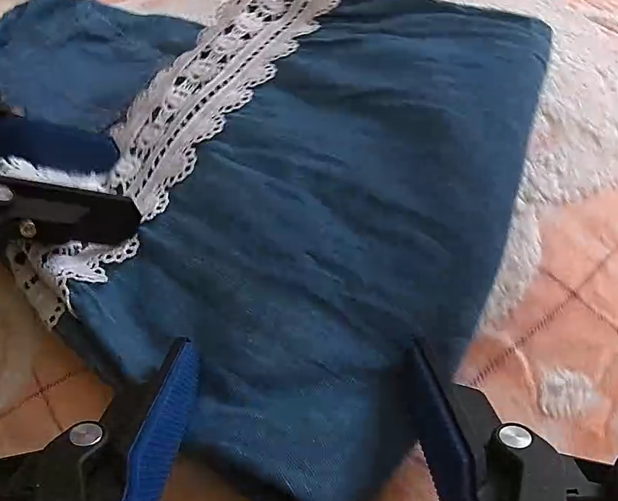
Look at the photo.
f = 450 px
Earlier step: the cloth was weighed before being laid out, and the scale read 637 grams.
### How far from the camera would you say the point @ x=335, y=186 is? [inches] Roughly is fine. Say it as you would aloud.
six inches

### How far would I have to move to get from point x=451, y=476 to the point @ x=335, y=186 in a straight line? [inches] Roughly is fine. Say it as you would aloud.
four inches

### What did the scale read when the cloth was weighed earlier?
637 grams

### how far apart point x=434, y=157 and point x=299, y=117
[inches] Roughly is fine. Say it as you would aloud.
two inches

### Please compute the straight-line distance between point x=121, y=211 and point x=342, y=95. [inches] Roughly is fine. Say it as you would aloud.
four inches

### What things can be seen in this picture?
Blue cloth with white lace, orange-and-white blanket, gripper jaws

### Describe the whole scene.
A wrinkled blue cloth item with a band of white scalloped lace is spread over a peach-orange and white blanket. Two black gripper fingers with blue pads reach in from the bottom, and another black and blue gripper is at the lace on the left.

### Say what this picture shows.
A piece of blue fabric trimmed with white lace lies on an orange-and-white textured blanket, with black and blue gripper jaws around it.

